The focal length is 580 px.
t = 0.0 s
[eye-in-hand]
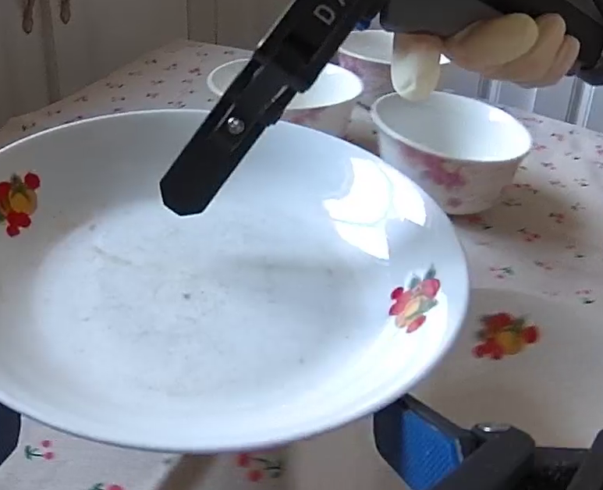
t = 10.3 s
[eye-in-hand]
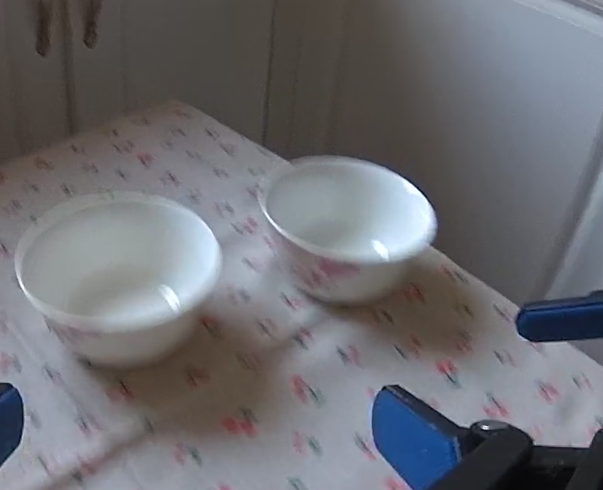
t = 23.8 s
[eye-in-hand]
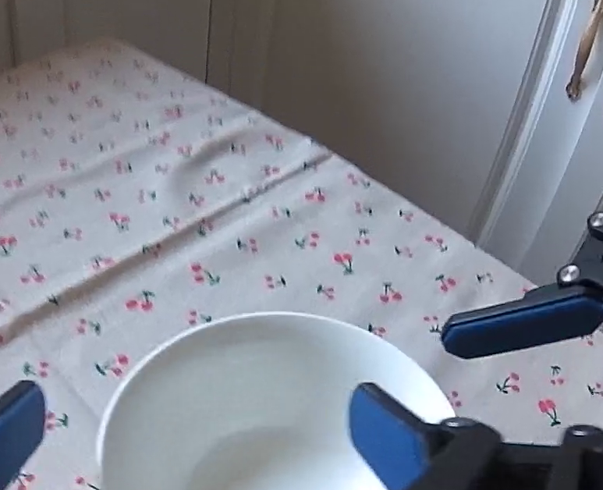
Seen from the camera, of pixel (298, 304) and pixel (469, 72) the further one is pixel (469, 72).
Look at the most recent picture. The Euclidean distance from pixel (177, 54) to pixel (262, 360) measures 34.0 inches.
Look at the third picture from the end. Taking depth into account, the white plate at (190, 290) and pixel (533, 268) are 9.1 inches apart.
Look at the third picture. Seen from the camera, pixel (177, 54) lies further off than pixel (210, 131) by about 19.5 inches.
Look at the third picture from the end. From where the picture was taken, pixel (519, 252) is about 13.7 inches away.
